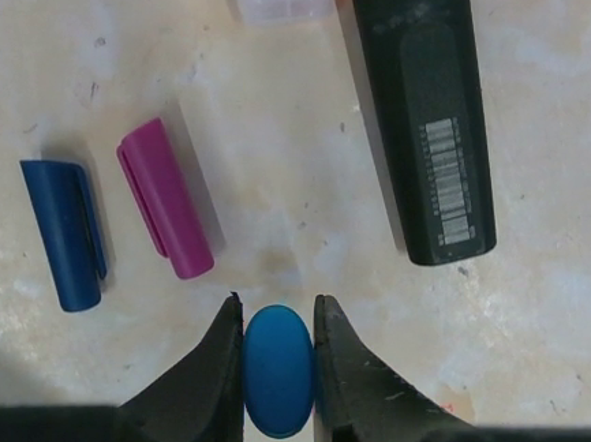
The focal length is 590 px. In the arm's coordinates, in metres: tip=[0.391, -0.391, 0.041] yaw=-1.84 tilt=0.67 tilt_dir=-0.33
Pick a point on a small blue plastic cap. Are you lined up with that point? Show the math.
Small blue plastic cap: at (277, 341)
Where the gripper would land, going straight down: (285, 309)
Gap right in the image ≈ -0.003 m
Gap up in the image ≈ 0.004 m
Image right, in the arm's axes = (cos(yaw), sin(yaw)) = (cos(-1.84), sin(-1.84)) = (-0.266, -0.964)
Image up, in the arm's axes = (-sin(yaw), cos(yaw)) = (0.964, -0.266)
Move = gap right · image right + gap up · image up = -0.003 · (-0.266, -0.964) + 0.004 · (0.964, -0.266) = (0.005, 0.002) m
New position = tip + move = (0.391, -0.391) + (0.005, 0.002) = (0.396, -0.389) m
Length of the move = √(0.005² + 0.002²) = 0.005 m
Lined up (within 0.02 m)? 0.005 < 0.02, so yes
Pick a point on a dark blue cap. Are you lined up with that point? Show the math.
Dark blue cap: at (56, 182)
Where the gripper would land, going straight down: (285, 309)
Gap right in the image ≈ -0.057 m
Gap up in the image ≈ 0.031 m
Image right, in the arm's axes = (cos(yaw), sin(yaw)) = (cos(-1.84), sin(-1.84)) = (-0.266, -0.964)
Image up, in the arm's axes = (-sin(yaw), cos(yaw)) = (0.964, -0.266)
Move = gap right · image right + gap up · image up = -0.057 · (-0.266, -0.964) + 0.031 · (0.964, -0.266) = (0.045, 0.047) m
New position = tip + move = (0.391, -0.391) + (0.045, 0.047) = (0.436, -0.344) m
Length of the move = √(0.045² + 0.047²) = 0.065 m
Lined up (within 0.02 m)? 0.065 ≥ 0.02, so no
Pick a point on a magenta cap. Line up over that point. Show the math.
Magenta cap: at (149, 161)
Where the gripper would land, going straight down: (285, 309)
Gap right in the image ≈ -0.034 m
Gap up in the image ≈ 0.036 m
Image right, in the arm's axes = (cos(yaw), sin(yaw)) = (cos(-1.84), sin(-1.84)) = (-0.266, -0.964)
Image up, in the arm's axes = (-sin(yaw), cos(yaw)) = (0.964, -0.266)
Move = gap right · image right + gap up · image up = -0.034 · (-0.266, -0.964) + 0.036 · (0.964, -0.266) = (0.044, 0.023) m
New position = tip + move = (0.391, -0.391) + (0.044, 0.023) = (0.435, -0.368) m
Length of the move = √(0.044² + 0.023²) = 0.050 m
Lined up to begin with (within 0.02 m)? 0.050 ≥ 0.02, so no
